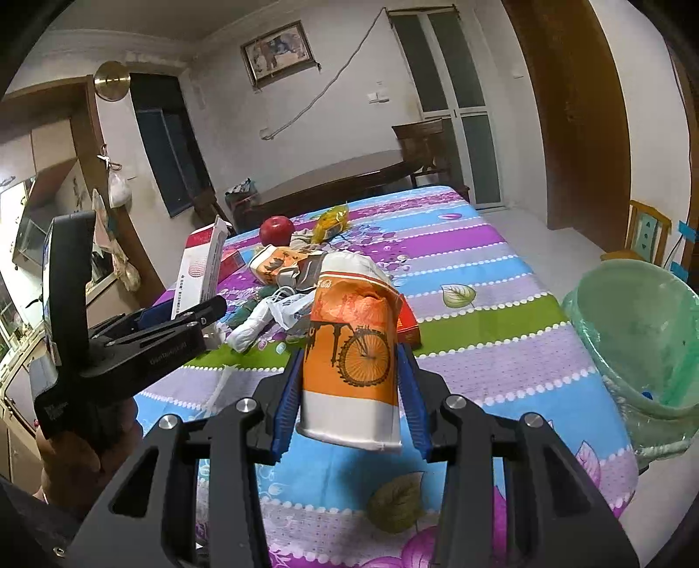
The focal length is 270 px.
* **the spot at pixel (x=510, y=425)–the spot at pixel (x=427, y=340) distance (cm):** 18.1
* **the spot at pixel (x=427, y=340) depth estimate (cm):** 24.6
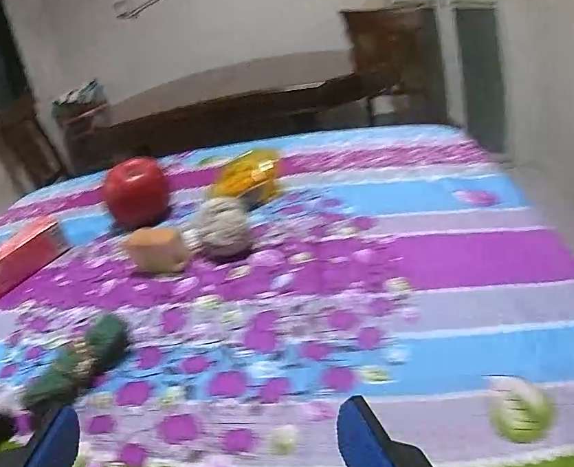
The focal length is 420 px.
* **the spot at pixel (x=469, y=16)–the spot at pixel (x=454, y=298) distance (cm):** 237.6
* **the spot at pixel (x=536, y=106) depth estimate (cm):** 212.4
